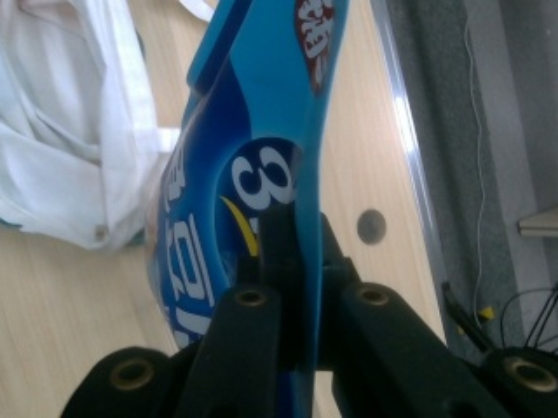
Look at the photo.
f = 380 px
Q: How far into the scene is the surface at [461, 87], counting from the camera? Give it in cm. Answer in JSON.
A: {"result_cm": 147.4}
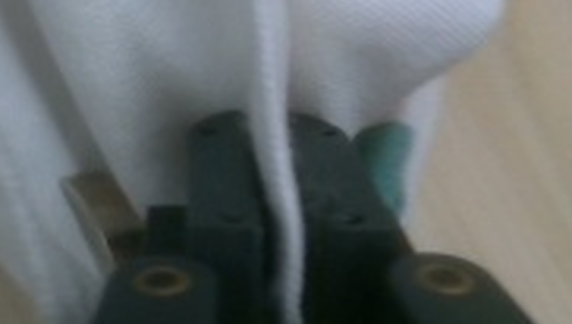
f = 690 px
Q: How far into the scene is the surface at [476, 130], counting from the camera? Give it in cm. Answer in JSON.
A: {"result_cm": 15.4}
